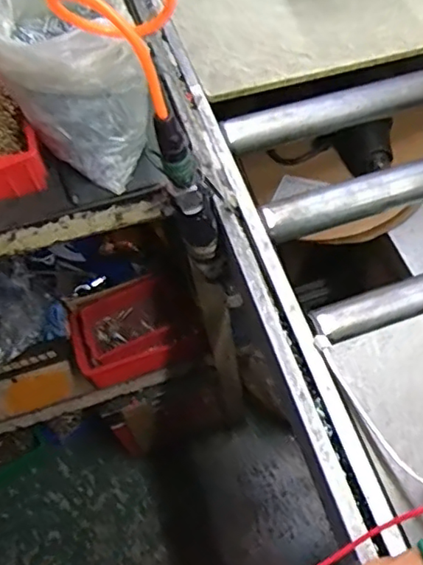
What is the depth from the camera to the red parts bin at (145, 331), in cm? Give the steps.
Edges: (72, 350), (195, 308)
Physical span across the view ≈ 21.4 cm
Span in pixels = √((195 − 72)² + (350 − 308)²) = 130 px
Focal length ≈ 570 px
Distance = focal length × physical span ÷ span in pixels = 570 × 21.4 ÷ 130 = 93.8 cm
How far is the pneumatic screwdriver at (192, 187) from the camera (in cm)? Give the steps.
Edges: (169, 114), (210, 279)
Physical span across the view ≈ 18.1 cm
Span in pixels = √((210 − 169)² + (279 − 114)²) = 170 px
Distance = focal length × physical span ÷ span in pixels = 570 × 18.1 ÷ 170 = 60.7 cm
